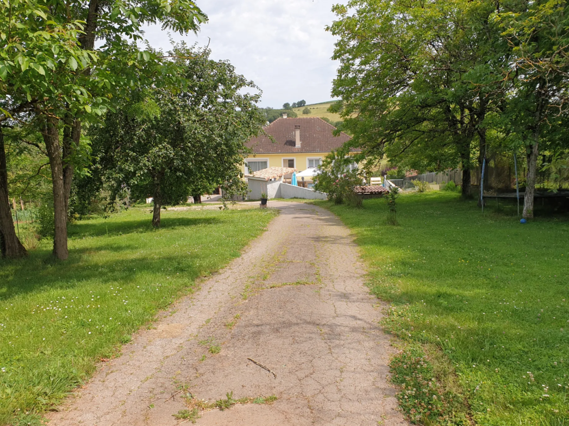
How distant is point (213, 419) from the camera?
316cm

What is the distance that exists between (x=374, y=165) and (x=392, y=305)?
15.5 metres

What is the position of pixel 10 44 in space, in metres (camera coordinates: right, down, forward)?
(-3.49, -2.15, 4.92)

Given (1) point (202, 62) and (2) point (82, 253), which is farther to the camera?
(1) point (202, 62)

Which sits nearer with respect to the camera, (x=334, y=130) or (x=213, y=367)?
(x=213, y=367)

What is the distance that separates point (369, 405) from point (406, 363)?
2.55 ft

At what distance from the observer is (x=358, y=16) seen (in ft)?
58.5

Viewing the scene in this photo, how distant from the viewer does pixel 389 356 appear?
412 cm

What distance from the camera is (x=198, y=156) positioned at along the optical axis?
1537 cm

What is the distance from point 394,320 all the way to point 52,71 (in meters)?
5.94

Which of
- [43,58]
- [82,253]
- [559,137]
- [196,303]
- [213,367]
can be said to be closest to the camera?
[213,367]

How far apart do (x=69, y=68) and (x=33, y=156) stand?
1215 cm

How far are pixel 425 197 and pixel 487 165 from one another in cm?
836

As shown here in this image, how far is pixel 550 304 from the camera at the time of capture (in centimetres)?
522

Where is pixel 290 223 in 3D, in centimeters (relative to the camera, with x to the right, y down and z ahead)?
(25, 46, 1619)

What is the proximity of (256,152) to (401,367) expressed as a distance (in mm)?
42926

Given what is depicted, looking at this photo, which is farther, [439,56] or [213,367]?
[439,56]

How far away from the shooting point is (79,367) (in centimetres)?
400

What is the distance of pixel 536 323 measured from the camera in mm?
4597

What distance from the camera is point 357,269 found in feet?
26.3

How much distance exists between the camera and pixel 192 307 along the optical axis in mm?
5978

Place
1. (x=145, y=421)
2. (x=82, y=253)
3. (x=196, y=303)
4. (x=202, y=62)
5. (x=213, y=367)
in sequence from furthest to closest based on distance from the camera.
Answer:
1. (x=202, y=62)
2. (x=82, y=253)
3. (x=196, y=303)
4. (x=213, y=367)
5. (x=145, y=421)

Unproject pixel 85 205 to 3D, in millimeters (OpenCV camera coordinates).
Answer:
(-8364, -296, 16188)
